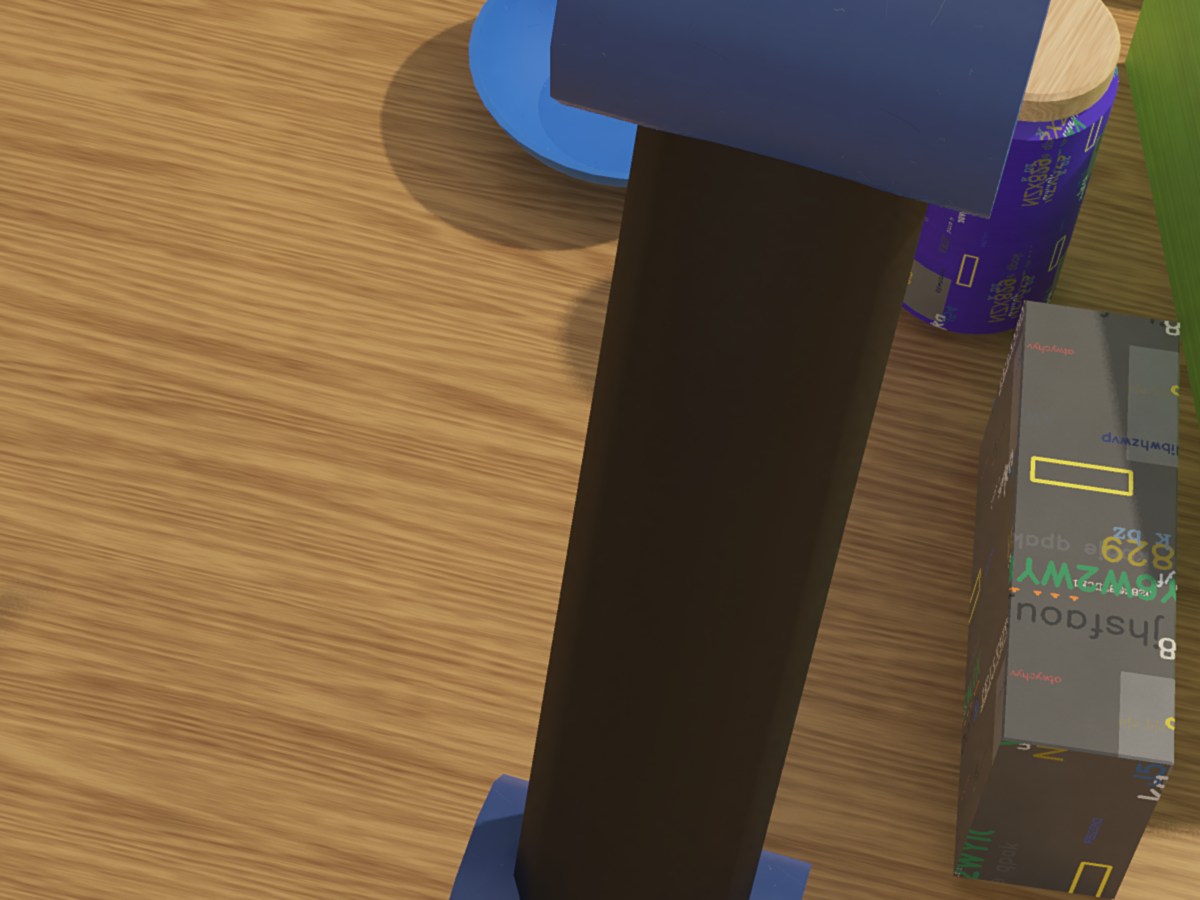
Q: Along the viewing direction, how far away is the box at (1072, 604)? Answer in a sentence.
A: The range from the camera to the box at (1072, 604) is 42.6 in.
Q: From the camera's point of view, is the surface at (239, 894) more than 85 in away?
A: No.
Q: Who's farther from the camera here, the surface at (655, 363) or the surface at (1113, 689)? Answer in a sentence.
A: Between the surface at (655, 363) and the surface at (1113, 689), the object deeper in the scene is the surface at (1113, 689).
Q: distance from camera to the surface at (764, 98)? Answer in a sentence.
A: Along the camera's viewing axis, the surface at (764, 98) is 25.8 in out.
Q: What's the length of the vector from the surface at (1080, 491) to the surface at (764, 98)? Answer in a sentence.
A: Going straight from the surface at (1080, 491) to the surface at (764, 98) covers 19.0 in.
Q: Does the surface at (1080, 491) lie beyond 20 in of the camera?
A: Yes.
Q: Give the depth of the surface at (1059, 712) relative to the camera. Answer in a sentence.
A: Seen from the camera, the surface at (1059, 712) lies at a depth of 41.6 in.
